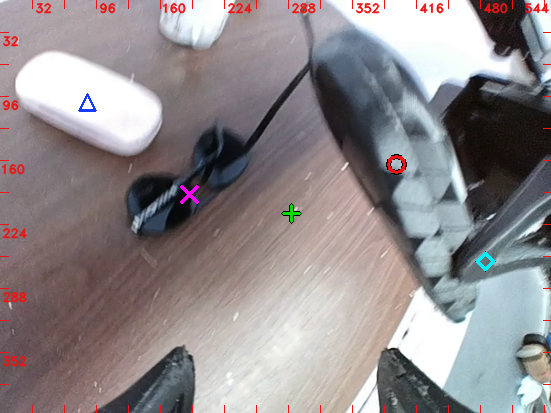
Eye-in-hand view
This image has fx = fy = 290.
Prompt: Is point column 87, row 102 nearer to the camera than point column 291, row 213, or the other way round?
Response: point column 87, row 102

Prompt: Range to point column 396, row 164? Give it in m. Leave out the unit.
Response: 0.068

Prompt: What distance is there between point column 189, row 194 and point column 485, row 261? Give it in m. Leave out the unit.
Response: 0.227

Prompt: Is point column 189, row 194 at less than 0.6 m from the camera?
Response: Yes

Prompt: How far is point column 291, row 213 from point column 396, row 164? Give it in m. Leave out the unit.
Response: 0.230

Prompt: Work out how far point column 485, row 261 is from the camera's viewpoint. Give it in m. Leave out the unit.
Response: 0.087

